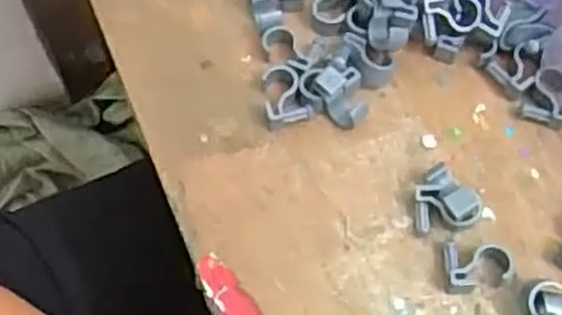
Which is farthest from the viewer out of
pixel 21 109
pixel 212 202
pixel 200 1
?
pixel 21 109

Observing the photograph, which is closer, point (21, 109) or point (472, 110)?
point (472, 110)

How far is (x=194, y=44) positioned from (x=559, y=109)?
154mm

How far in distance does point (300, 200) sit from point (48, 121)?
0.742 metres

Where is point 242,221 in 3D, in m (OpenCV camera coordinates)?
(-0.015, 0.025, 0.288)

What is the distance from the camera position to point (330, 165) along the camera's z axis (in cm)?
30.0

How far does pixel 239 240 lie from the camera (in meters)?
0.284

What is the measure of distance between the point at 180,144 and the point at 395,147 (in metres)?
0.088

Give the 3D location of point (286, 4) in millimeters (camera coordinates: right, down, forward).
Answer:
(3, -68, 327)

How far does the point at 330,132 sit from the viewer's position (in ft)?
1.004

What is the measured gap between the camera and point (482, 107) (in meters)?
0.313

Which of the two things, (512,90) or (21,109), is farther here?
(21,109)

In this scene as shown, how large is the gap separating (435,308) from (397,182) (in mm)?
53

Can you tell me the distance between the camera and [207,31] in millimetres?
322

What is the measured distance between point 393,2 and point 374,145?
0.061 meters

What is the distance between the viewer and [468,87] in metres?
0.319

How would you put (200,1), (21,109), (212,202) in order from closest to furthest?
(212,202), (200,1), (21,109)

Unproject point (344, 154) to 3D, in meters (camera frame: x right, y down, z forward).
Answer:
(0.026, -0.001, 0.302)

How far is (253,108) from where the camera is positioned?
0.309 meters

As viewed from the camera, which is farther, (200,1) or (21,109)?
(21,109)

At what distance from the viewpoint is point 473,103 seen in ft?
1.032

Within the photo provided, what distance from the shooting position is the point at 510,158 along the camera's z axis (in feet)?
1.000
